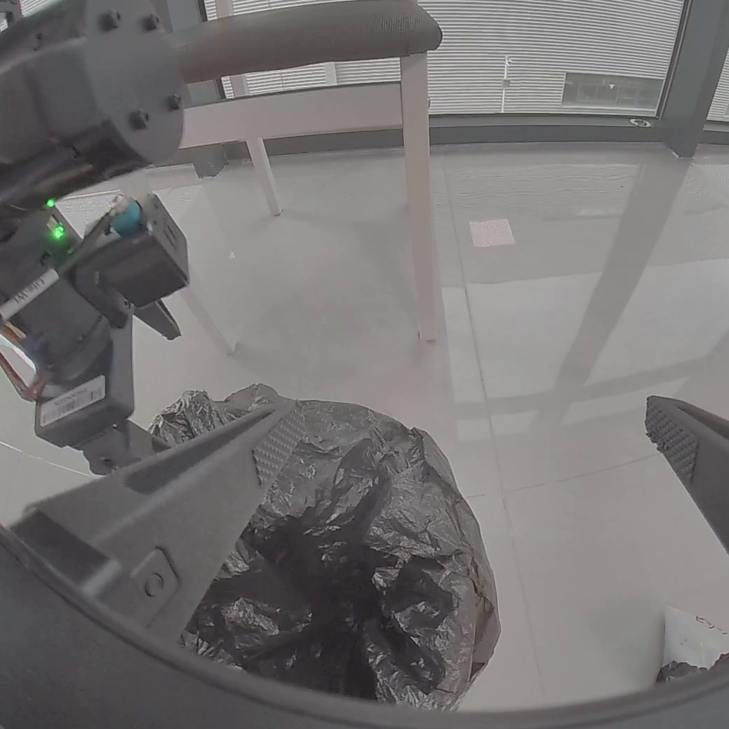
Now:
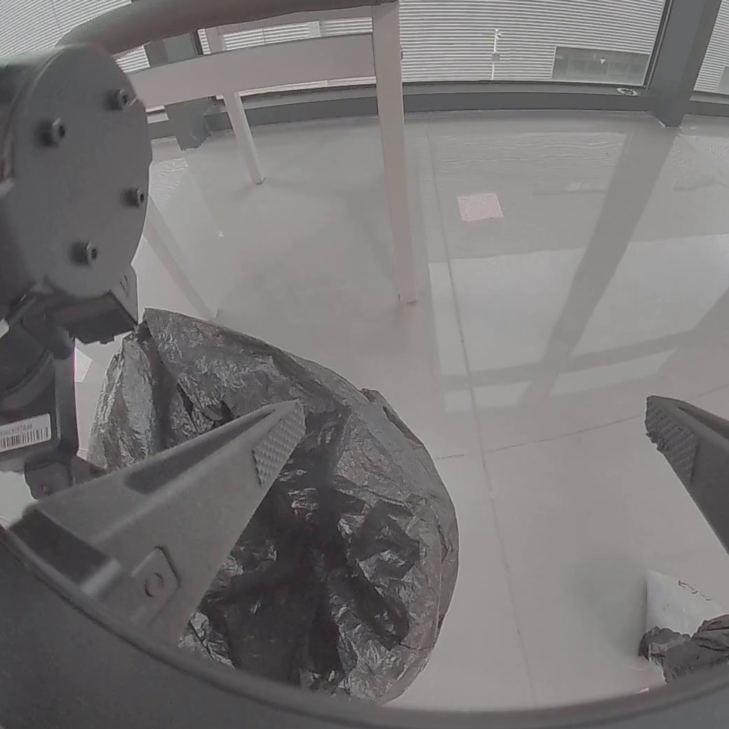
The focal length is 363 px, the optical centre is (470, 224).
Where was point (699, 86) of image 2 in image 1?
[712, 115]
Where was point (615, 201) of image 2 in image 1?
[630, 232]
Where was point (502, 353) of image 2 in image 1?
[521, 390]
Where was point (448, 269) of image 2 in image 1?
[466, 304]
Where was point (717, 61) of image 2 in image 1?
[727, 85]
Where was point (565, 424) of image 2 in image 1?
[584, 460]
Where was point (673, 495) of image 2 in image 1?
[691, 527]
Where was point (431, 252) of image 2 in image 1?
[448, 286]
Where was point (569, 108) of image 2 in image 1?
[581, 136]
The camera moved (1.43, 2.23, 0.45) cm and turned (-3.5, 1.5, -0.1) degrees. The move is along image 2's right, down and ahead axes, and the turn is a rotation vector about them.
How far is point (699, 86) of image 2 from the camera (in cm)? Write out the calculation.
Same point in image 1: (712, 115)
Lens distortion: too large to triangulate
Estimated depth ≈ 117.7 cm
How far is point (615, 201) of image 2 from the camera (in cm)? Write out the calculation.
Same point in image 1: (630, 232)
Lens distortion: too large to triangulate
Estimated depth ≈ 78.2 cm
